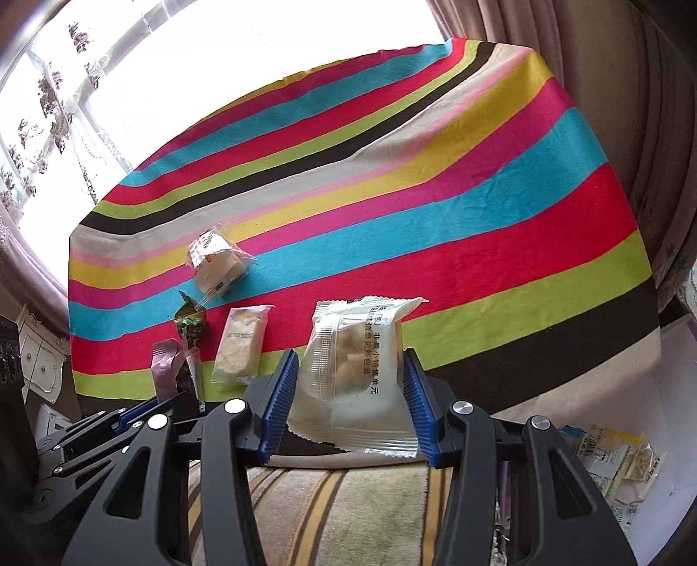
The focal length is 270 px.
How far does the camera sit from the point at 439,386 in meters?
0.091

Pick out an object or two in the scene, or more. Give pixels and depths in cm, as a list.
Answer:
- white pastry packet (357, 370): 10.7 cm

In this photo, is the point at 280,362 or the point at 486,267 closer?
the point at 280,362

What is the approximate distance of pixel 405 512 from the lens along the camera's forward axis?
10.7 centimetres

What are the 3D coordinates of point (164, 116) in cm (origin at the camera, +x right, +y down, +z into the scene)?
(-51.0, -47.6, 48.3)

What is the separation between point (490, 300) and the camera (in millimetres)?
188

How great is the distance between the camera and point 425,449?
0.237 ft

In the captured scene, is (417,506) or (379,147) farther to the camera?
(379,147)

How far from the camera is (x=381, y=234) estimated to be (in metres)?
0.268

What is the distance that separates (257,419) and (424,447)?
0.054 m

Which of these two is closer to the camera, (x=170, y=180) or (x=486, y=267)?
(x=486, y=267)

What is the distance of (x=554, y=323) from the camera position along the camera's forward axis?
158 millimetres

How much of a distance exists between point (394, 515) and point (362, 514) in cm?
1.7

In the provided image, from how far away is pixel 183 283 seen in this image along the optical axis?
1.094ft

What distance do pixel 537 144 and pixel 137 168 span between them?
2.781 ft

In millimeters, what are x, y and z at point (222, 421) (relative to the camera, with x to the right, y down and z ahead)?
(-38, 40, 67)

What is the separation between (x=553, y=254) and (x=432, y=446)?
0.215 m

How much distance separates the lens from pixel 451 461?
62mm
